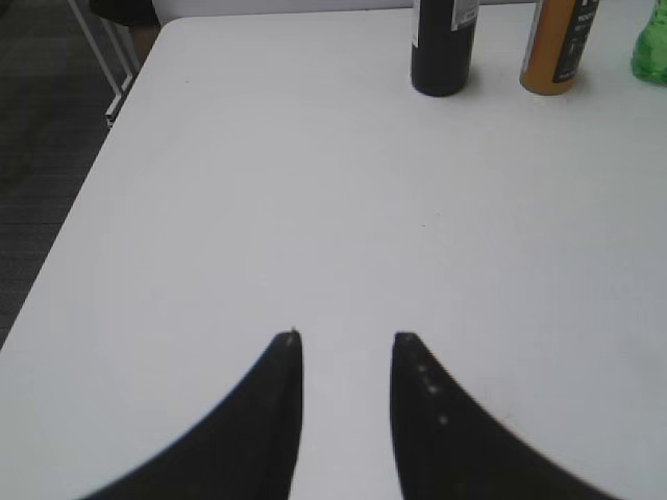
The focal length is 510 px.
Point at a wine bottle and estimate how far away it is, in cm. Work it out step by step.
Location: (445, 48)
Opposite edges: (412, 46), (471, 49)
Span in pixels = sqrt((471 - 412)**2 + (49 - 46)**2) = 59 px
True span ~ 5.6 cm
Depth = focal length * true span / span in pixels = 510 * 5.6 / 59 = 48.4 cm
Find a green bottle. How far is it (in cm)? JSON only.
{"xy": [652, 52], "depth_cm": 49.8}
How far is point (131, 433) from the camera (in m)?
0.324
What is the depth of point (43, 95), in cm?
183.3
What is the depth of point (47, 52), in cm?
201.7
